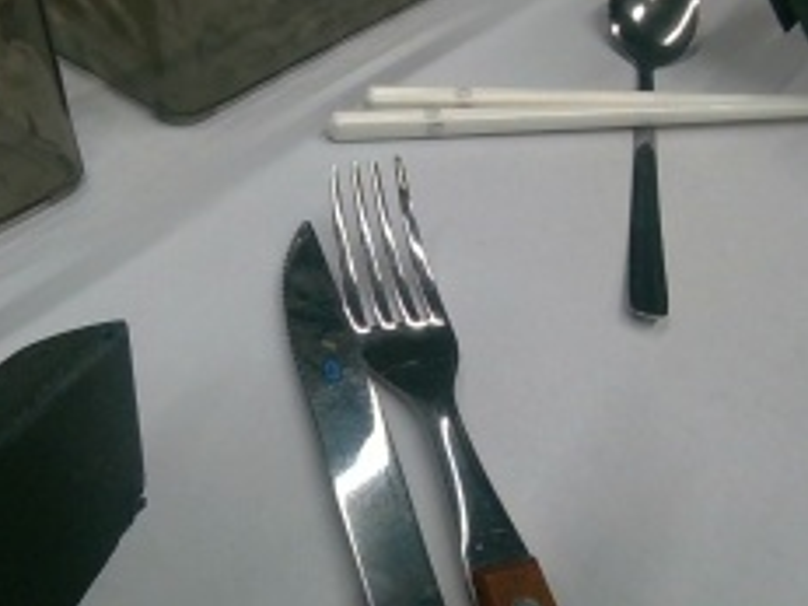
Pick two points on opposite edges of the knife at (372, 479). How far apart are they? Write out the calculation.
Actual size: about 1.4 cm
Edges: (333, 492), (400, 470)
Apparent size = sqrt((400 - 333)^2 + (492 - 470)^2) = 71 px
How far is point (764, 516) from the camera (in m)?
0.162
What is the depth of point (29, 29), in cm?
17.4
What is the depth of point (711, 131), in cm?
26.2
